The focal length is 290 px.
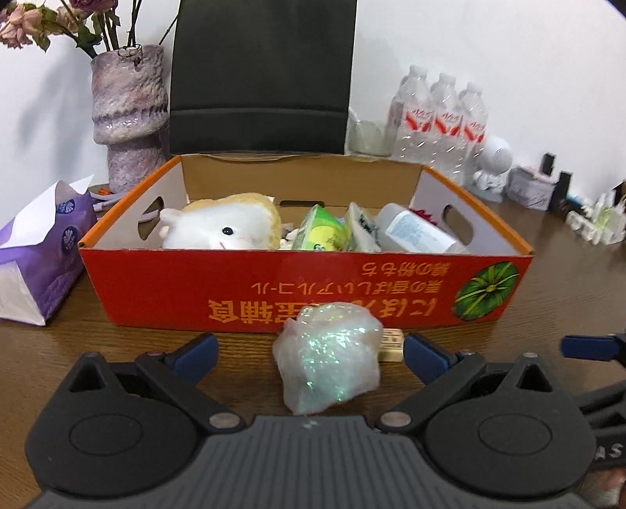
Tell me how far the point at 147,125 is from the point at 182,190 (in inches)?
5.30

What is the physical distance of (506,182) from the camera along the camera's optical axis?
0.565 metres

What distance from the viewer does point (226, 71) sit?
0.318 meters

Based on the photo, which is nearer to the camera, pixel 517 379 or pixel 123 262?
pixel 517 379

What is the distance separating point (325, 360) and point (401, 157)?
0.437m

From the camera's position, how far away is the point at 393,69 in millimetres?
424

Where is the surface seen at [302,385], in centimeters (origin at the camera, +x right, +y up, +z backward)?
(-0.4, -5.5, -12.4)

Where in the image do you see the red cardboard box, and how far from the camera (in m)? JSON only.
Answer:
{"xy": [305, 284], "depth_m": 0.167}

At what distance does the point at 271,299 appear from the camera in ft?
0.564

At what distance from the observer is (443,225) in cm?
31.2

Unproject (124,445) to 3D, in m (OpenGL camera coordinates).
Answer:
(-0.039, -0.037, -0.042)

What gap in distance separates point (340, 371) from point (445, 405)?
65 millimetres

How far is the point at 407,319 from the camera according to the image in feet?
0.643

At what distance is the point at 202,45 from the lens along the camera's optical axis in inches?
11.46

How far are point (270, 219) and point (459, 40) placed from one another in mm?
531

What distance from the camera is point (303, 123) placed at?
1.207ft

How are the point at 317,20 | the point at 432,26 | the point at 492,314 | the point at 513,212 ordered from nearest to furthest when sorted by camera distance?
1. the point at 492,314
2. the point at 317,20
3. the point at 432,26
4. the point at 513,212

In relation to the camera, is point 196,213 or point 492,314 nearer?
point 196,213
